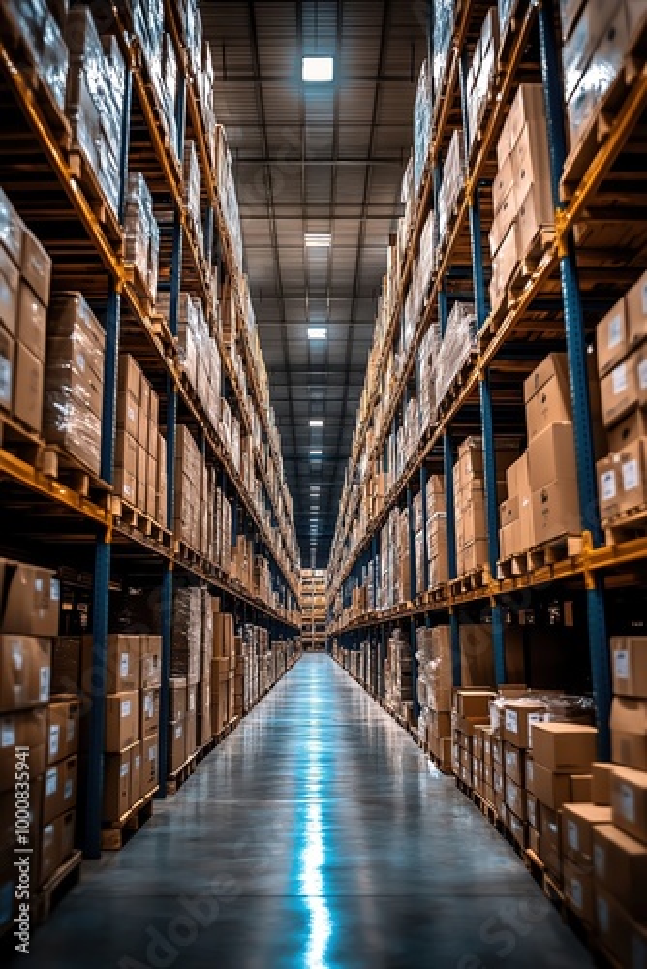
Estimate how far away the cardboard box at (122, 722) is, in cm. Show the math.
Endpoints: (120, 692), (120, 752)
True size ≈ 31.0 cm
Size in the image = 752 − 692 = 60 px
Focal length ≈ 780 px
Distance = focal length × true size / size in the image = 780 × 31.0 / 60 = 403.0 cm
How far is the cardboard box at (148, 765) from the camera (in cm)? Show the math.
Endpoints: (149, 736), (149, 792)
True size ≈ 34.0 cm
Size in the image = 792 − 736 = 56 px
Distance = focal length × true size / size in the image = 780 × 34.0 / 56 = 473.6 cm
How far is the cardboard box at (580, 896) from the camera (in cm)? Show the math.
Endpoints: (564, 857), (590, 926)
True size ≈ 26.1 cm
Size in the image = √((590 − 564)² + (926 − 857)²) = 74 px
Distance = focal length × true size / size in the image = 780 × 26.1 / 74 = 275.1 cm
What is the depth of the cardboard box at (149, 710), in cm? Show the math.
Endpoints: (150, 688), (149, 736)
True size ≈ 29.4 cm
Size in the image = √((150 − 149)² + (736 − 688)²) = 48 px
Distance = focal length × true size / size in the image = 780 × 29.4 / 48 = 477.8 cm
